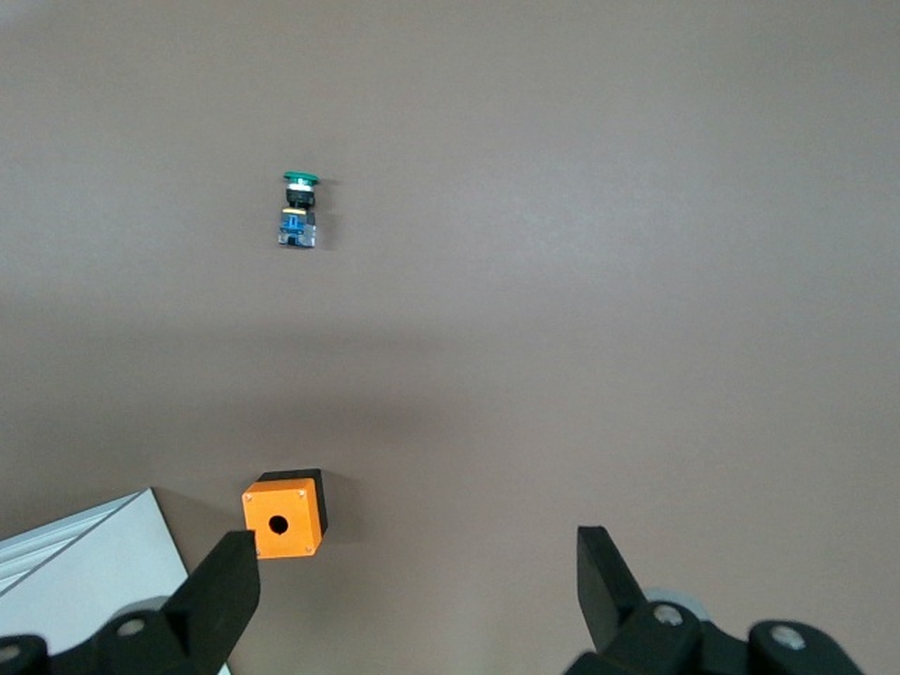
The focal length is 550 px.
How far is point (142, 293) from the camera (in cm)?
63.1
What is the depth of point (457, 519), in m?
0.657
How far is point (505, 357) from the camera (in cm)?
62.9
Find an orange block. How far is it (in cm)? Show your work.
Position in the image: (286, 516)
Opposite edges: (282, 471), (287, 555)
Apparent span = √((287 − 282)² + (555 − 471)²) = 84 px
Actual span ≈ 9.5 cm
Distance = focal length × actual span / apparent span = 550 × 9.5 / 84 = 62.2 cm
